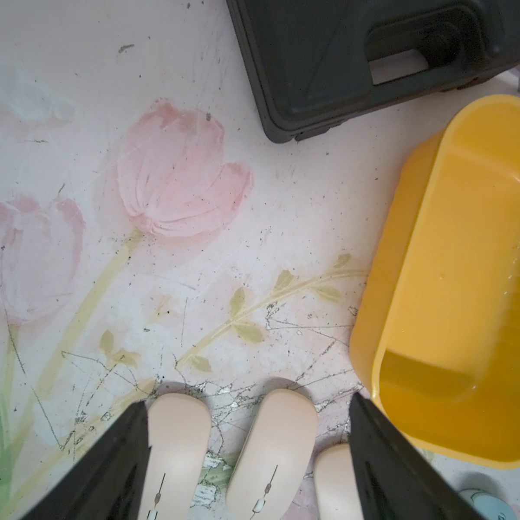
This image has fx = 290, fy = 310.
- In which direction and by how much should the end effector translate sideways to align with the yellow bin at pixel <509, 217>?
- right by 9.6 inches
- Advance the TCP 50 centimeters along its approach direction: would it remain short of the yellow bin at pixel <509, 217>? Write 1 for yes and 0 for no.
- 0
